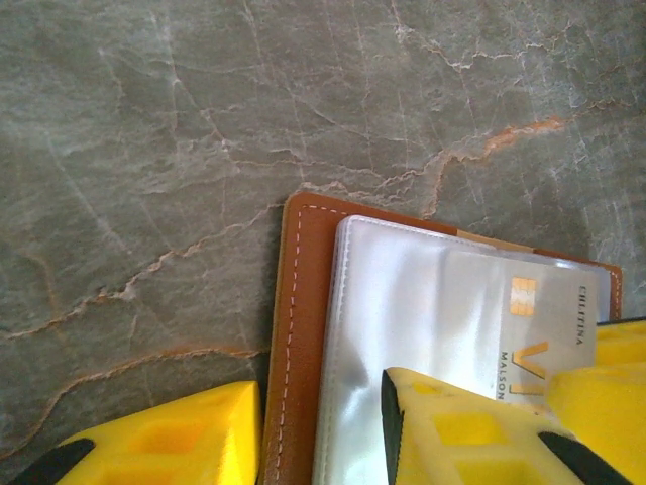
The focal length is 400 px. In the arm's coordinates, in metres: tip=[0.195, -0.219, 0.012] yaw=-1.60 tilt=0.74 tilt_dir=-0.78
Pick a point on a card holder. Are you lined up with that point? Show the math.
Card holder: at (301, 302)
Where the gripper would land if it went straight down: (323, 390)
Error right in the image ≈ -0.005 m
Error up in the image ≈ 0.021 m
Image right, in the arm's axes = (cos(yaw), sin(yaw)) = (cos(-1.60), sin(-1.60)) = (-0.029, -1.000)
Image up, in the arm's axes = (-sin(yaw), cos(yaw)) = (1.000, -0.029)
Move = error right × image right + error up × image up = -0.005 × (-0.029, -1.000) + 0.021 × (1.000, -0.029) = (0.021, 0.004) m
Goal = tip + move = (0.195, -0.219) + (0.021, 0.004) = (0.216, -0.215) m
Distance to move = √(0.021² + 0.004²) = 0.021 m
Lined up (within 0.02 m)? 0.021 ≥ 0.02, so no
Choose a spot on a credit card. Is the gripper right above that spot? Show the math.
Credit card: at (556, 324)
Where the gripper would land if it went straight down: (323, 390)
Error right in the image ≈ 0.075 m
Error up in the image ≈ 0.010 m
Image right, in the arm's axes = (cos(yaw), sin(yaw)) = (cos(-1.60), sin(-1.60)) = (-0.029, -1.000)
Image up, in the arm's axes = (-sin(yaw), cos(yaw)) = (1.000, -0.029)
Move = error right × image right + error up × image up = 0.075 × (-0.029, -1.000) + 0.010 × (1.000, -0.029) = (0.008, -0.075) m
Goal = tip + move = (0.195, -0.219) + (0.008, -0.075) = (0.203, -0.294) m
Distance to move = √(0.008² + (-0.075)²) = 0.075 m
Lined up (within 0.02 m)? 0.075 ≥ 0.02, so no
